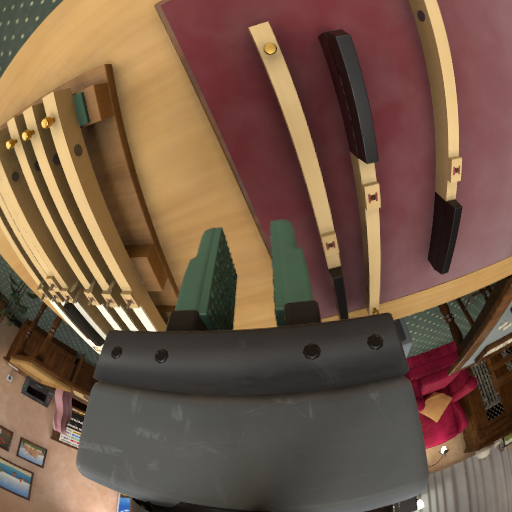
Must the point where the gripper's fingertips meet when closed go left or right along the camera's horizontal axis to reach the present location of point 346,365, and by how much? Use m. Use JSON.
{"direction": "right", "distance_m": 0.025}

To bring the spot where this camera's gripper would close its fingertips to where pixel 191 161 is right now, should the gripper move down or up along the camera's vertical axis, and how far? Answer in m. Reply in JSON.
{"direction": "up", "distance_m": 0.078}

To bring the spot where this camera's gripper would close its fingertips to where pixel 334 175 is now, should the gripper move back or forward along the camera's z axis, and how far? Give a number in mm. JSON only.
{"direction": "forward", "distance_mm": 56}

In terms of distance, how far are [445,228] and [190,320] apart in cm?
24.1

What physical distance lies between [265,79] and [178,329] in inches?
6.53

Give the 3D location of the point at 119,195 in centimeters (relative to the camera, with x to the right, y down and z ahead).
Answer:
(-12.8, -5.7, 19.7)

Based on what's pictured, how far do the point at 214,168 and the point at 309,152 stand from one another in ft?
0.269

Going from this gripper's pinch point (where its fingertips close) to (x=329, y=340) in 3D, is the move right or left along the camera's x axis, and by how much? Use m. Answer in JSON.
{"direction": "right", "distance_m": 0.022}

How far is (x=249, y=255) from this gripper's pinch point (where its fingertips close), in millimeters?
126

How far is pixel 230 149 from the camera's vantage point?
0.577 feet

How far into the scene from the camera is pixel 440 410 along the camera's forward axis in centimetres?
200.5

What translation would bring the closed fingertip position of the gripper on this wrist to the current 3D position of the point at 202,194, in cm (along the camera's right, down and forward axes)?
(-4.6, -5.3, 8.0)

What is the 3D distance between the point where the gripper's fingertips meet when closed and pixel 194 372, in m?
0.081

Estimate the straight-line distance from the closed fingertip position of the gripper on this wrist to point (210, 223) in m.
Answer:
0.113

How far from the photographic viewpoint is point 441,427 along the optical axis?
1.908m

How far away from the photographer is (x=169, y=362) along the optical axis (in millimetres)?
62

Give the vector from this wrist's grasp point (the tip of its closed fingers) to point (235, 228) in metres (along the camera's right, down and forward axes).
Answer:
(-0.018, -0.024, 0.104)

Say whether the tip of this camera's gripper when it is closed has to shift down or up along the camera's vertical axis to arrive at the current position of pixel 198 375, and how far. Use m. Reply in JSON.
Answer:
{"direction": "down", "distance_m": 0.035}

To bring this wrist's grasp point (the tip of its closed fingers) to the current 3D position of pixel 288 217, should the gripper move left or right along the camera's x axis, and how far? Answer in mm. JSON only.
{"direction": "right", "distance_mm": 32}

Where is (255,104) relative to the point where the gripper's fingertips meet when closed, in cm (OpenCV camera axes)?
(0.2, -10.8, 2.1)
